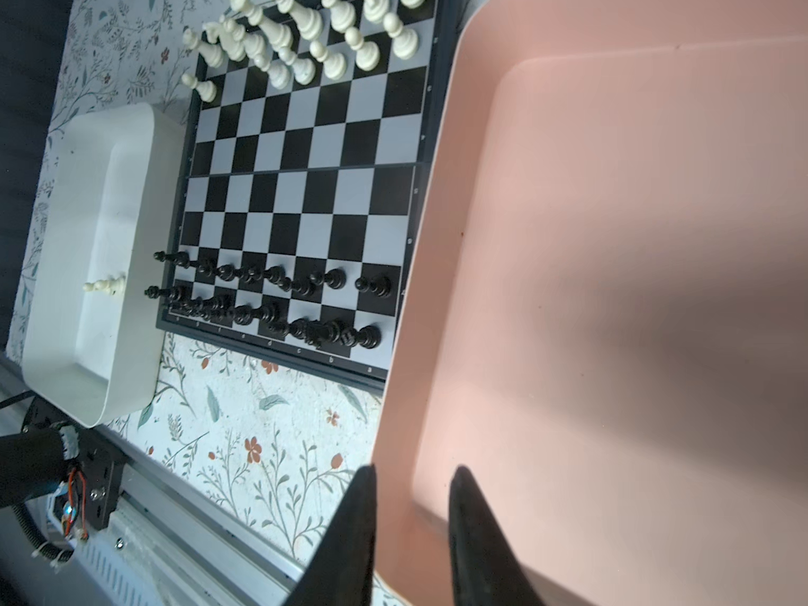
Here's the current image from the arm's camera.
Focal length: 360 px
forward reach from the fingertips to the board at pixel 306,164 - 19.0 cm
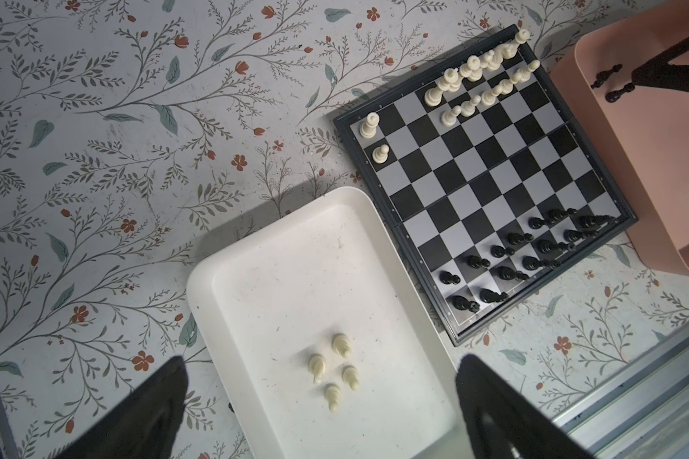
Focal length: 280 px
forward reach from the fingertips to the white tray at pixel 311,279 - 16.7 cm
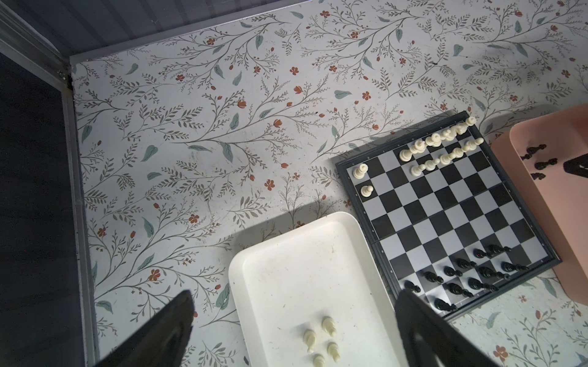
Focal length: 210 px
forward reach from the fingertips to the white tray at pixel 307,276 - 15.3 cm
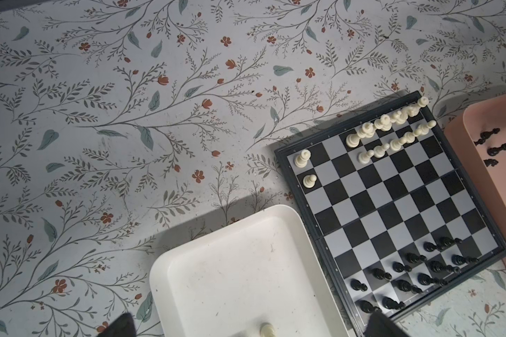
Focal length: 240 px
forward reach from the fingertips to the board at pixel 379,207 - 21.3 cm
